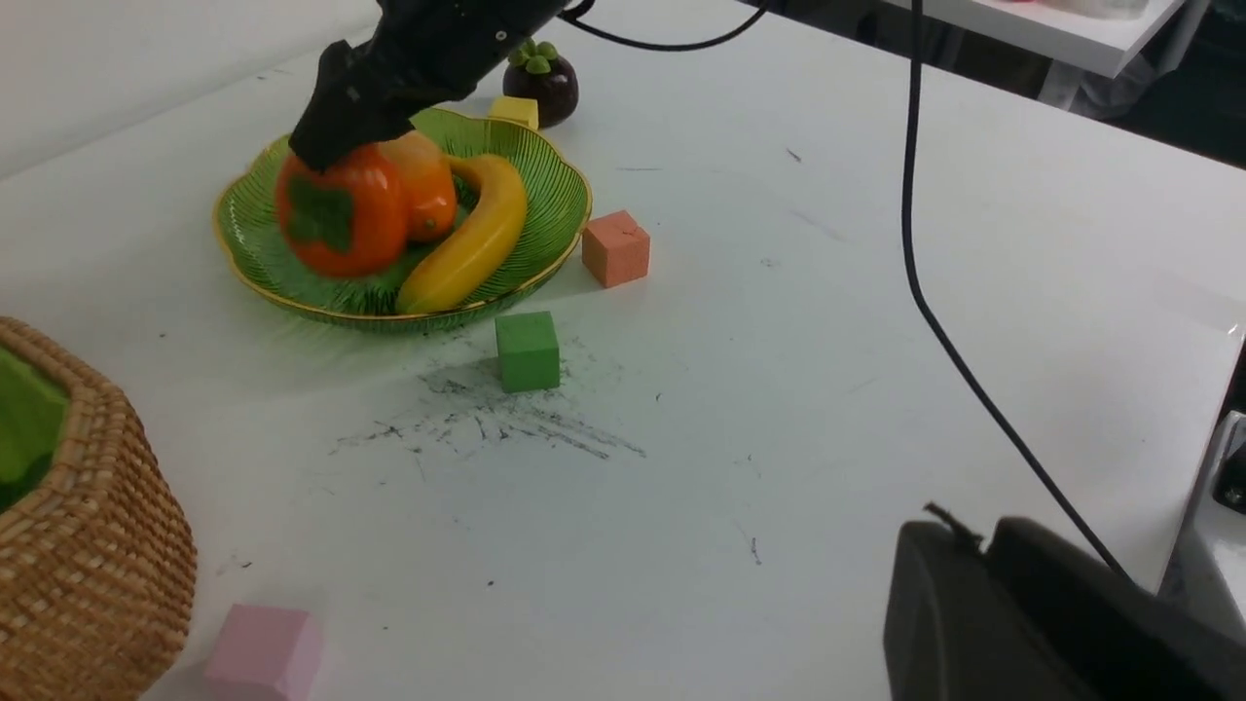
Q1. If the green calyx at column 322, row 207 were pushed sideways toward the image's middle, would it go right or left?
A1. right

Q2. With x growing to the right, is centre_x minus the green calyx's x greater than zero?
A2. yes

